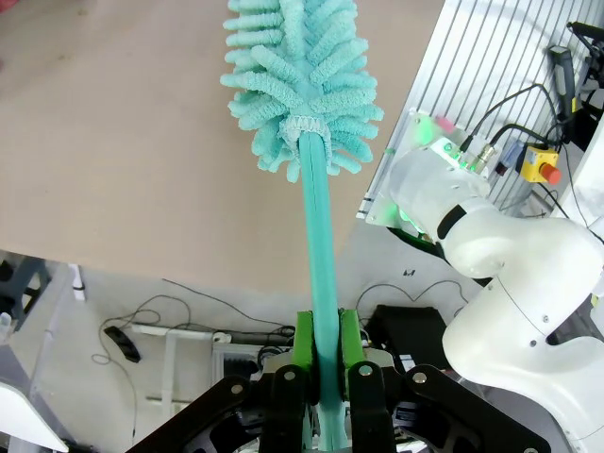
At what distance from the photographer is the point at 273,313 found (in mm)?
1874

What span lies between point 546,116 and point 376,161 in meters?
0.47

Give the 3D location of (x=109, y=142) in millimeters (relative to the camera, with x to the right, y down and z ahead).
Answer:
(-245, -112, 368)

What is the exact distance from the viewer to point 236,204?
456 mm

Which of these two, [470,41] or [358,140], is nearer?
[358,140]

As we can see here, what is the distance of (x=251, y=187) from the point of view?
44.6 cm

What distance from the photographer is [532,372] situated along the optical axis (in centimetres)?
30.8

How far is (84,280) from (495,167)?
6.063ft

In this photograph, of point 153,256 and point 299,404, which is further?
point 153,256

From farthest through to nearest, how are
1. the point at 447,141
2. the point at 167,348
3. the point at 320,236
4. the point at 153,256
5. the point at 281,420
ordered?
the point at 167,348, the point at 447,141, the point at 153,256, the point at 320,236, the point at 281,420

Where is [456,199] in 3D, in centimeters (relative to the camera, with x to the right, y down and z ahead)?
(22.3, -4.8, 47.5)

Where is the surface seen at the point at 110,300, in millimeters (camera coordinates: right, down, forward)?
(-1067, 376, 1640)

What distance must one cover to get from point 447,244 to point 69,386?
3011 millimetres

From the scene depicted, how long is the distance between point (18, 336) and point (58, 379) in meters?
0.58

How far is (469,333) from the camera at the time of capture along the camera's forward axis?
353 mm

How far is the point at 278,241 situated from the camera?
1.662 feet

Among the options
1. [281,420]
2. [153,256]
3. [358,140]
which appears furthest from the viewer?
[153,256]

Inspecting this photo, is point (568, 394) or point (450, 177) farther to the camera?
point (450, 177)

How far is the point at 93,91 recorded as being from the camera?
32.6cm

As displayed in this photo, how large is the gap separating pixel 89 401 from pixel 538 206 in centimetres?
331.0

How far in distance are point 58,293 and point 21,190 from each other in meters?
1.59

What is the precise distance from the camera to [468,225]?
0.44 m

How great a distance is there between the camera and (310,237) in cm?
12.8
